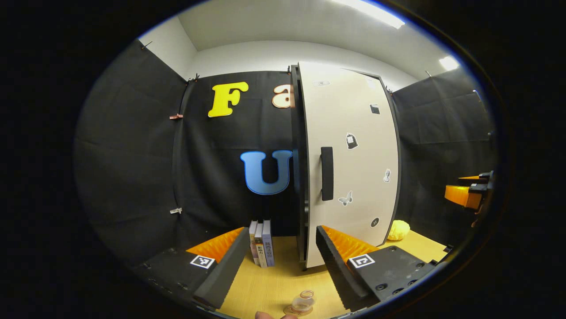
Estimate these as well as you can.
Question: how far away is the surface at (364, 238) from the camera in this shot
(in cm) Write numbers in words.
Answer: Thirty-seven centimetres

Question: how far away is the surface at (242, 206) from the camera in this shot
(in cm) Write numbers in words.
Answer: Eighty-five centimetres

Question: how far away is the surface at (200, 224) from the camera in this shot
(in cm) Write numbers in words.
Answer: Eighty-one centimetres

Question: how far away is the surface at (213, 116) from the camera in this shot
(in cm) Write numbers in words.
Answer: Eighty-five centimetres

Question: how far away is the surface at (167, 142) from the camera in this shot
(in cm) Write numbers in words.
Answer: Seventy centimetres

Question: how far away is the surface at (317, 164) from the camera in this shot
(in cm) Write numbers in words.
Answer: Thirty-five centimetres

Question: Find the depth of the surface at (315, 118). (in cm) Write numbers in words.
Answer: Thirty-five centimetres

